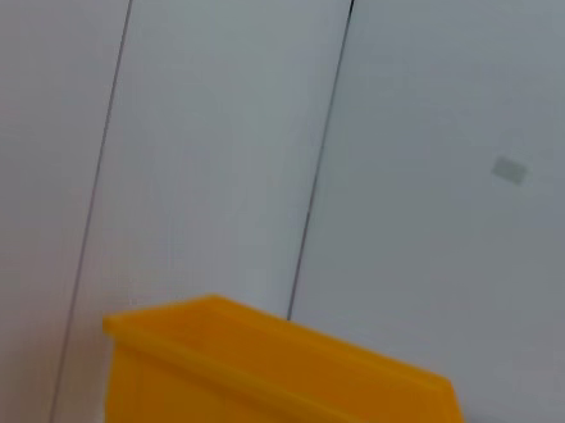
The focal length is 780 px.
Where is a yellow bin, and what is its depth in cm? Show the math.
Position in the image: (276, 371)
Edge pixels: (110, 364), (409, 364)
Apparent size = 409 − 110 = 299 px
Actual size ≈ 19.9 cm
Distance from the camera = focal length × actual size / apparent size = 780 × 19.9 / 299 = 51.9 cm
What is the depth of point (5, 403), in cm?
51.9
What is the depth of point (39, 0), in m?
0.476
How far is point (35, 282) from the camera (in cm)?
52.2
